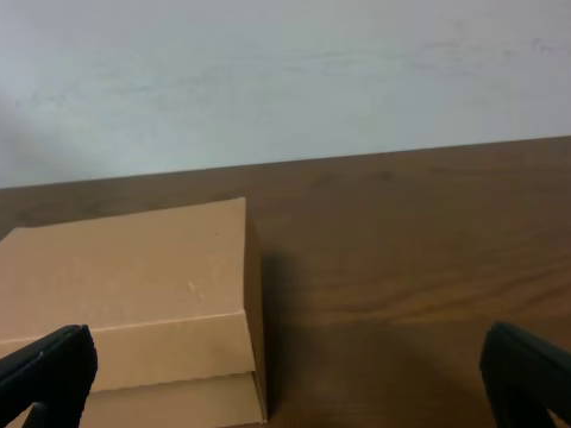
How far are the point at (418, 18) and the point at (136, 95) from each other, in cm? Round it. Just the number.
42
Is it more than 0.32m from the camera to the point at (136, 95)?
Yes
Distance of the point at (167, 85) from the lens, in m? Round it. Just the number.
0.57
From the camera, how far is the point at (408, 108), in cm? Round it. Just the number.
58
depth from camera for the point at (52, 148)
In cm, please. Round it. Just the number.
64
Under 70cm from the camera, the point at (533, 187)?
Yes
